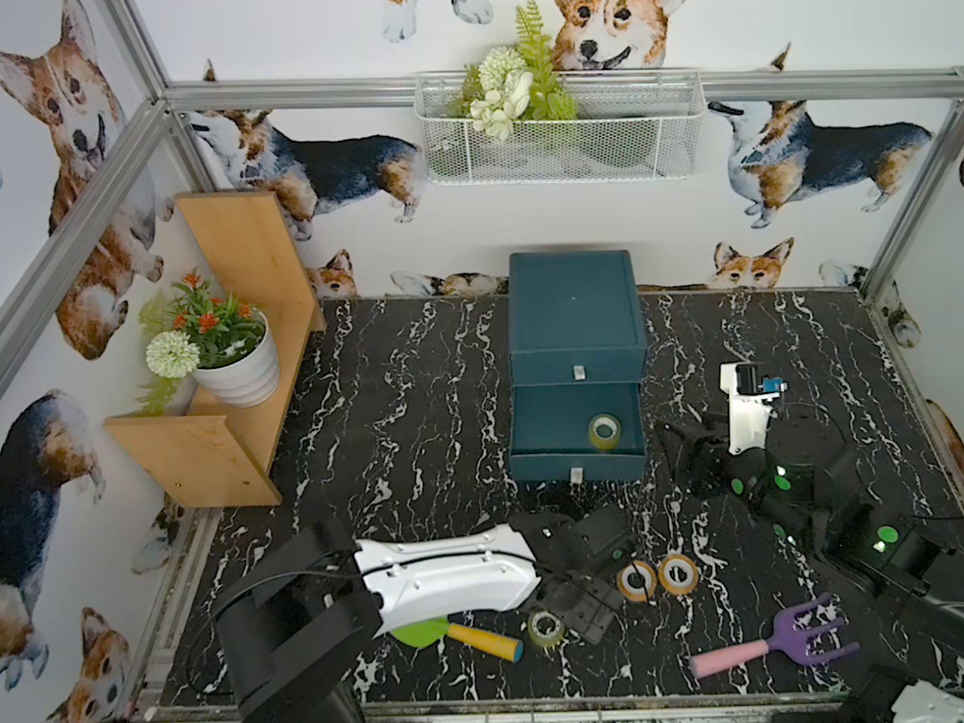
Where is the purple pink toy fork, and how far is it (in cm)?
(793, 639), 83.9 cm
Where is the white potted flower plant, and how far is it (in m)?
(193, 335), 0.889 m
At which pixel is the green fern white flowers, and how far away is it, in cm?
(507, 85), 80.4 cm
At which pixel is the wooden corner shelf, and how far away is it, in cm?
(218, 453), 83.9 cm
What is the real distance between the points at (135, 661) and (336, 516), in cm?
31.3
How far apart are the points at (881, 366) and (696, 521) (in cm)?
46.7
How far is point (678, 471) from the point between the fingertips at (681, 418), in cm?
9.2
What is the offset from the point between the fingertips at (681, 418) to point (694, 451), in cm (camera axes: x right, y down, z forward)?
-0.7, 2.4, -9.2
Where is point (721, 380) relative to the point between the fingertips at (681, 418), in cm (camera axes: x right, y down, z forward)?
2.3, -4.8, -8.3
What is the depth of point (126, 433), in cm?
80.8
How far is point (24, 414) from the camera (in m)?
0.684
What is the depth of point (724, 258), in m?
1.231
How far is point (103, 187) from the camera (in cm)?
78.9
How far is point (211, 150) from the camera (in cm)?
102.2
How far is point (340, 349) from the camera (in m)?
1.162
